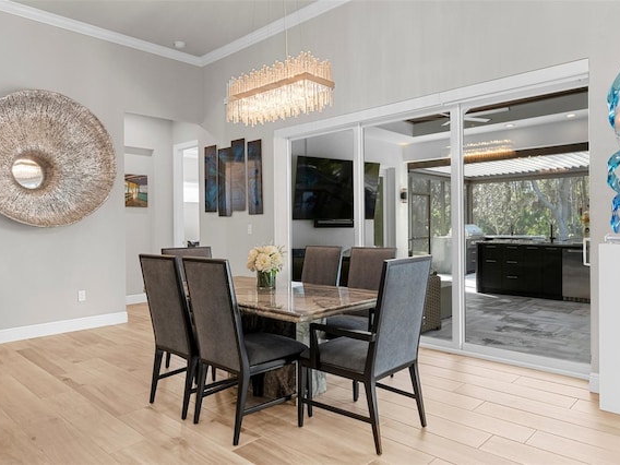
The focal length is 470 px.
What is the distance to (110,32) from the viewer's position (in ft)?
17.9

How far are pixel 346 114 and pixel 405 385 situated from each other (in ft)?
8.87

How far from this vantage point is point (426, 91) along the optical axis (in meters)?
4.03

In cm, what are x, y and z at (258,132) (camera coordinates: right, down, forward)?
(-63, -122, 570)

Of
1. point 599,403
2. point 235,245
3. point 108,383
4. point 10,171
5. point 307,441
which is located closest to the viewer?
point 307,441

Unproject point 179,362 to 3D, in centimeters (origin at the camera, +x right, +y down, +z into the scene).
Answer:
(-110, 110, 396)

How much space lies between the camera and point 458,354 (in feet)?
13.0

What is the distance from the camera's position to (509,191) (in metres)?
3.87

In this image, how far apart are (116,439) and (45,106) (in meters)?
3.78

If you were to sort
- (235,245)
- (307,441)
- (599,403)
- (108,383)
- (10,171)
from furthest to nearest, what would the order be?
(235,245) > (10,171) > (108,383) > (599,403) > (307,441)

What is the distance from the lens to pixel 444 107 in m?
4.02

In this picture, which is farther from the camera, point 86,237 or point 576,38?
point 86,237

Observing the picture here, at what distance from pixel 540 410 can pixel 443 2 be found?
10.5 feet

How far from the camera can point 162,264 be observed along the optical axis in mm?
2730

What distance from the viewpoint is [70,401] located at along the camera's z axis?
3.06 metres

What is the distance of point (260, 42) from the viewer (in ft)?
18.3

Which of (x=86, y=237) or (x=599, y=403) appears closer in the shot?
(x=599, y=403)

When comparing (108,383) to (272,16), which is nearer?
(108,383)

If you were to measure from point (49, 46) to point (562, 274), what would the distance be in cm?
550

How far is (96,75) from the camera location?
5425 millimetres

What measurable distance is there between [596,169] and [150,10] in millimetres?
4415

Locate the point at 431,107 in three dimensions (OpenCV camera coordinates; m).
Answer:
(1.06, -1.09, 4.05)

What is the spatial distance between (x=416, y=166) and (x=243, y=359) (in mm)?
2733
